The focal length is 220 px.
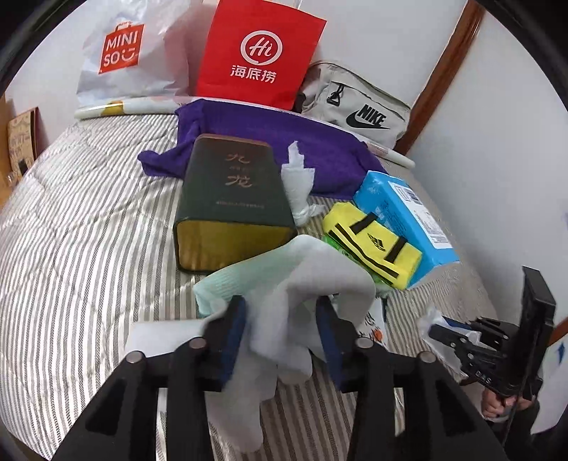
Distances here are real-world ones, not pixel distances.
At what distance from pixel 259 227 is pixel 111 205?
0.166 meters

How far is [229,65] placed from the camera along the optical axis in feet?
1.058

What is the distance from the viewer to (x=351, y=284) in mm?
116

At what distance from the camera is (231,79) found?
352mm

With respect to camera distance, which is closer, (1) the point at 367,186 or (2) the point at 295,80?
(1) the point at 367,186

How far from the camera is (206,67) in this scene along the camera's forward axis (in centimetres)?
31.7

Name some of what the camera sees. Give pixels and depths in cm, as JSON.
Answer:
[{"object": "dark tin", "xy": [231, 199], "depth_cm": 13.4}]

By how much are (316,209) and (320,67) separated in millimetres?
410

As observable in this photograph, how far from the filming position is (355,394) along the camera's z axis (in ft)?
0.456

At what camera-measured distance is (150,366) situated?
6.3 centimetres

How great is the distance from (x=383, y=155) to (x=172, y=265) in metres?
0.571

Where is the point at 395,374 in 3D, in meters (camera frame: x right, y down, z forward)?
(0.042, 0.047, 0.061)

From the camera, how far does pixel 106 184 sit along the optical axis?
183 millimetres

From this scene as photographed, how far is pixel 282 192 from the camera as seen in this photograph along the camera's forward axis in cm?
15.8

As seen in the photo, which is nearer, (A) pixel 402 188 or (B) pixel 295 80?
(A) pixel 402 188

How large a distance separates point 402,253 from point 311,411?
166mm

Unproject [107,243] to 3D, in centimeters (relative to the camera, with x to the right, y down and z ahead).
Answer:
(-15.2, -0.2, 14.7)

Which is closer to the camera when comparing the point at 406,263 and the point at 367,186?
the point at 406,263
